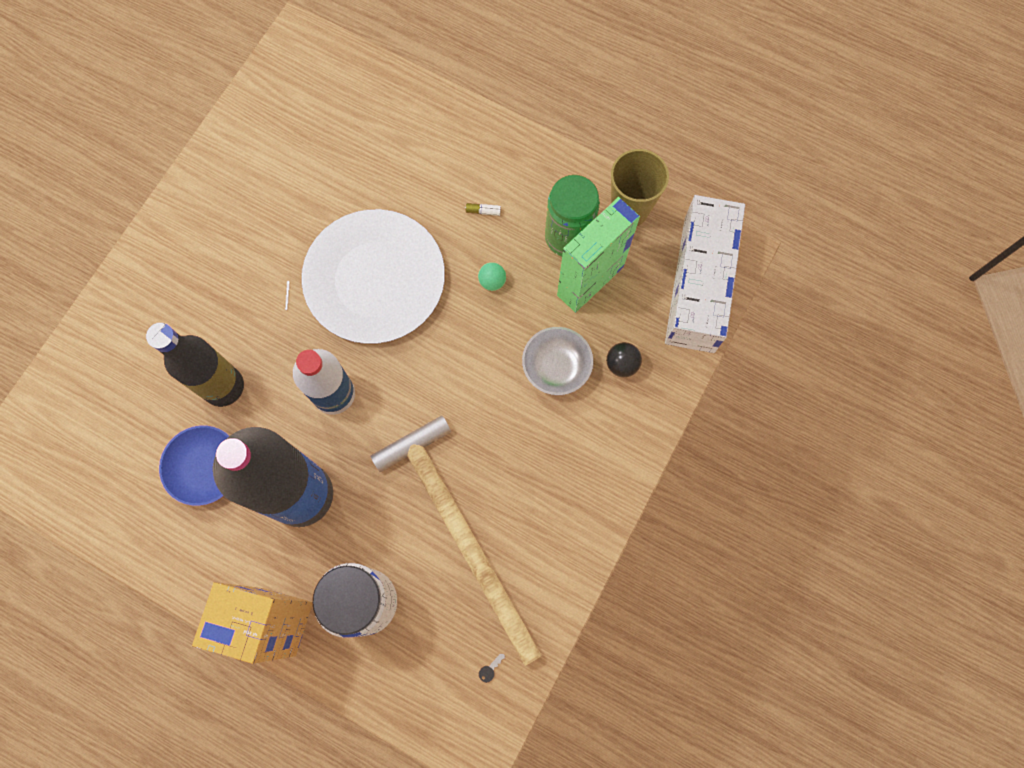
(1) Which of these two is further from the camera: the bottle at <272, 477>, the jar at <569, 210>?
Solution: the jar
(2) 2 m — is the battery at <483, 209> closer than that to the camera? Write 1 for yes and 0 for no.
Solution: 1
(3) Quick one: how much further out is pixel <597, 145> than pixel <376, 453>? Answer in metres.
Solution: 0.89 m
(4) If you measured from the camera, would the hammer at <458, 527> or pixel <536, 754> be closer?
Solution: the hammer at <458, 527>
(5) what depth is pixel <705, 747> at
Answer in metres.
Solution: 1.77 m
